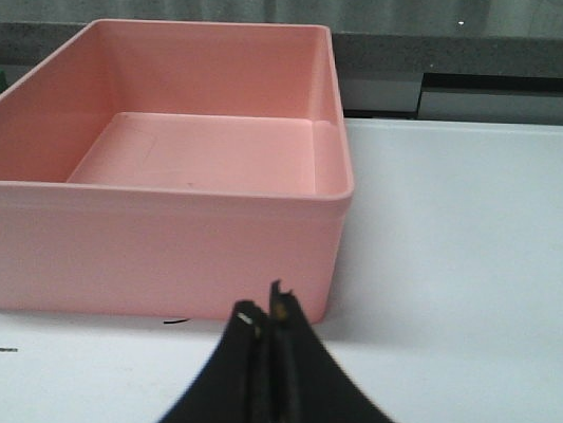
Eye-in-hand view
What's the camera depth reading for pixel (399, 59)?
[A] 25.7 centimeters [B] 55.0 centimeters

B

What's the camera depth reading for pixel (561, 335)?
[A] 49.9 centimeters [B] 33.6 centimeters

B

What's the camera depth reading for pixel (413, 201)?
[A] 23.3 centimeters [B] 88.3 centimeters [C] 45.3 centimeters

C

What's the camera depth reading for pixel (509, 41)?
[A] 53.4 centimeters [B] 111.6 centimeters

A

